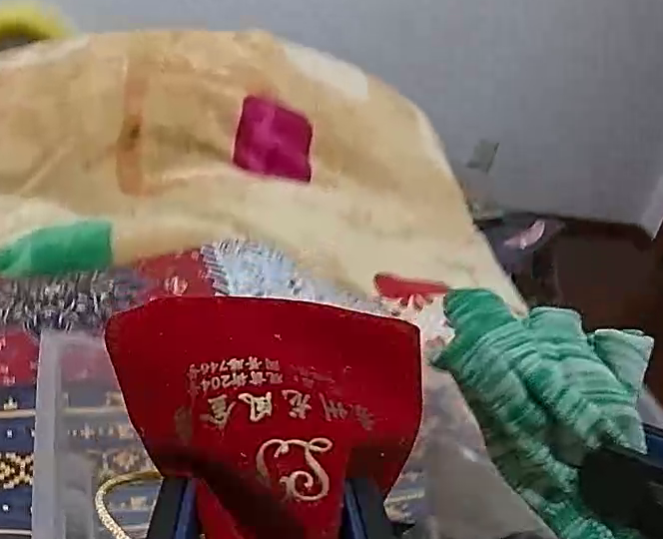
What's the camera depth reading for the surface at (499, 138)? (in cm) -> 177.0
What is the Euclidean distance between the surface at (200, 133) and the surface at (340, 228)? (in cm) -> 16.6
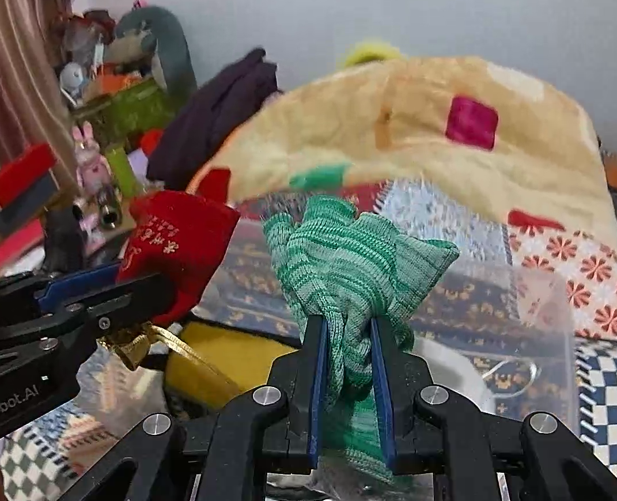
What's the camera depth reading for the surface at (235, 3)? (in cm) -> 126.9
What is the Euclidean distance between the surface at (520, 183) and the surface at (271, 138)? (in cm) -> 45.3
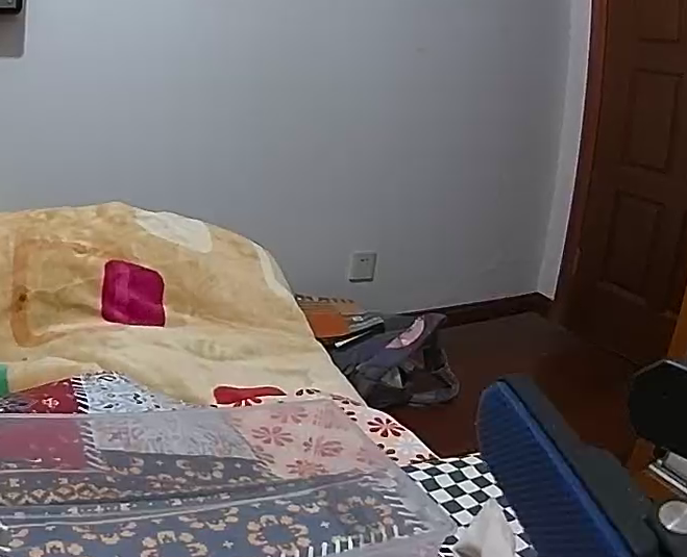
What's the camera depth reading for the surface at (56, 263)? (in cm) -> 75.1
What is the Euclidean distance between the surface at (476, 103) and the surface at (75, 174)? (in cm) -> 130.1
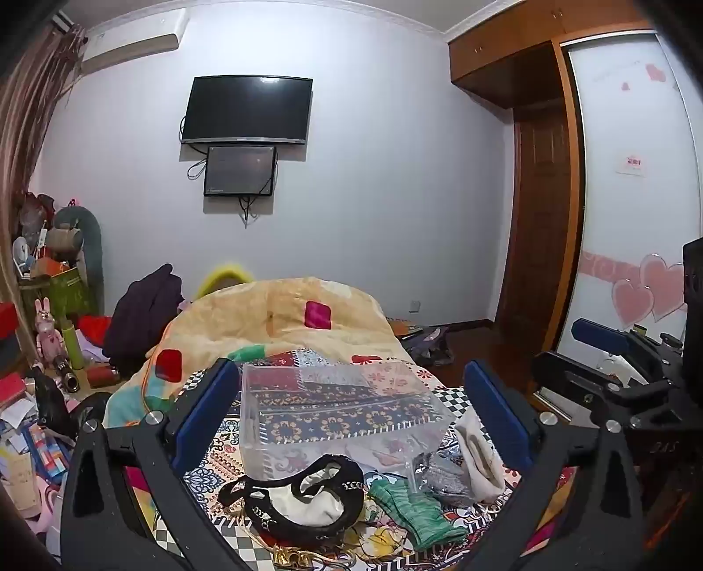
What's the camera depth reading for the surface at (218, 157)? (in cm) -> 122.2
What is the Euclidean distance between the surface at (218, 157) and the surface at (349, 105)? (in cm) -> 85.9
